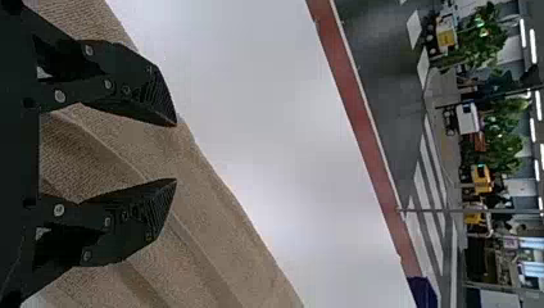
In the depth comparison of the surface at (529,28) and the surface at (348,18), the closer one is the surface at (348,18).
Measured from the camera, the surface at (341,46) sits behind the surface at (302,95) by 7.8 feet.
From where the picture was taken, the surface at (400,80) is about 15.2 feet away.
